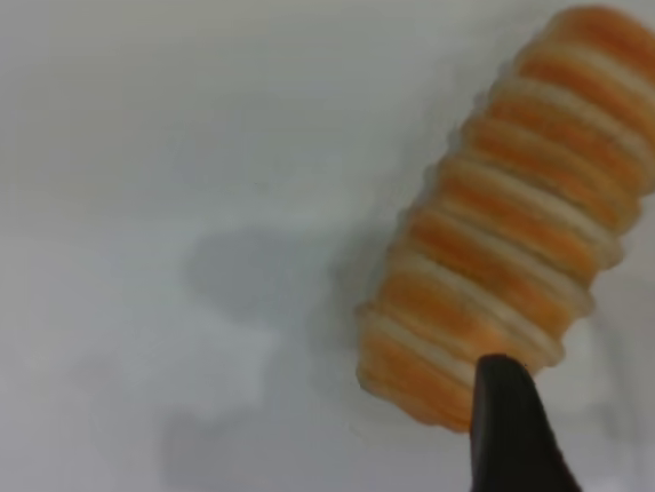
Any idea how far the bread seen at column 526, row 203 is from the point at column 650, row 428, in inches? Approx. 3.8 inches.
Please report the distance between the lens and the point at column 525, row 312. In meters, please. Approx. 0.207 meters.
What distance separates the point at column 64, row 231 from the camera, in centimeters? Approx. 24.8 centimeters.
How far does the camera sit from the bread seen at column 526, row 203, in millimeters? Approx. 210 millimeters.
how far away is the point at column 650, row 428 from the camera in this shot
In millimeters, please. Approx. 239 millimeters.
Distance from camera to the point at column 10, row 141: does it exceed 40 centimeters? No.
